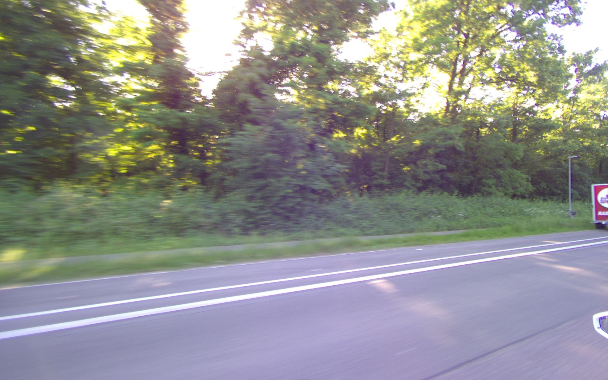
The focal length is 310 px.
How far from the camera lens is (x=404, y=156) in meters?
25.9

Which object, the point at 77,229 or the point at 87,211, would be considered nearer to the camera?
the point at 77,229

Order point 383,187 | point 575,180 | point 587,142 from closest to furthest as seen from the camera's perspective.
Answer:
point 383,187, point 587,142, point 575,180

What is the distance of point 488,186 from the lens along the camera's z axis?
2654cm

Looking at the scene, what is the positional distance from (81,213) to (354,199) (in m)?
12.6

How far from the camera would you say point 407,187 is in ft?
73.8

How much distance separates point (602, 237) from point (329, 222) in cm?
1070

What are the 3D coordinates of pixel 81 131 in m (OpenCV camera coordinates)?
(-10.67, -2.78, 14.82)

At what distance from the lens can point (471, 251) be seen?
8.95 meters

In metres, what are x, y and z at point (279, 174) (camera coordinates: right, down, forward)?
(-1.16, -0.75, 13.52)

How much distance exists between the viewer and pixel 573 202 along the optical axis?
1288 inches

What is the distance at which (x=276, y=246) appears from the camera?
8966mm

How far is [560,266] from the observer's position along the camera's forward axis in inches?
269

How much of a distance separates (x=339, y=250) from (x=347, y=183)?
11.5m

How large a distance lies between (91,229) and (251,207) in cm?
544

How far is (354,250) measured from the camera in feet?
30.1

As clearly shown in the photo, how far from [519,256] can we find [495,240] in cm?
382

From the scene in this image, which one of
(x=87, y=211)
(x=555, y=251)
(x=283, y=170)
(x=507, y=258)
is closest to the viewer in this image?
(x=507, y=258)

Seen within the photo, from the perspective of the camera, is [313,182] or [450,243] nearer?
[450,243]

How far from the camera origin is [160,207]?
39.3ft

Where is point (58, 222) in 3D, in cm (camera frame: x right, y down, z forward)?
(-774, 91, 973)

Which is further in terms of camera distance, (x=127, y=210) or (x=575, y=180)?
(x=575, y=180)

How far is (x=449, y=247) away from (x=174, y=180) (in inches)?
466
